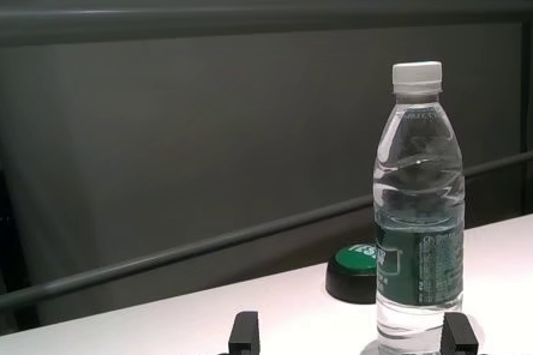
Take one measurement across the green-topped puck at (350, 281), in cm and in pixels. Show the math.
Actual size ≈ 5.8 cm
Endpoints: (350, 246), (350, 301)
Size in pixels = 301 - 246 = 55 px
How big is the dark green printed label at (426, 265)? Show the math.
Actual size ≈ 5.6 cm
Endpoints: (377, 265), (461, 265)
Size in pixels = 461 - 377 = 84 px
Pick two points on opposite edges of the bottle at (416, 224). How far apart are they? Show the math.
Actual size ≈ 5.7 cm
Endpoints: (376, 224), (462, 224)
Size in pixels = 462 - 376 = 86 px
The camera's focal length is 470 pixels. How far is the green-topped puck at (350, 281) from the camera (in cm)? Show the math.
Distance = focal length * actual size / size in pixels = 470 * 5.8 / 55 = 49.6 cm
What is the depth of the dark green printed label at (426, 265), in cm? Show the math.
Distance = focal length * actual size / size in pixels = 470 * 5.6 / 84 = 31.3 cm
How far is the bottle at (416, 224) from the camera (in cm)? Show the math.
Distance = focal length * actual size / size in pixels = 470 * 5.7 / 86 = 31.2 cm
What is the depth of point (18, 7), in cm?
55.5
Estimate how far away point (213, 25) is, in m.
0.68
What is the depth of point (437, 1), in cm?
115.7
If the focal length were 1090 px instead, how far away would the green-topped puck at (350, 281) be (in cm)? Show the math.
Distance = focal length * actual size / size in pixels = 1090 * 5.8 / 55 = 114.9 cm
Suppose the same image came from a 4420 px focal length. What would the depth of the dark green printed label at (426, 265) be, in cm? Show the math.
Distance = focal length * actual size / size in pixels = 4420 * 5.6 / 84 = 294.7 cm
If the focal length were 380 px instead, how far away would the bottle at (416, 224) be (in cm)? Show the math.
Distance = focal length * actual size / size in pixels = 380 * 5.7 / 86 = 25.2 cm
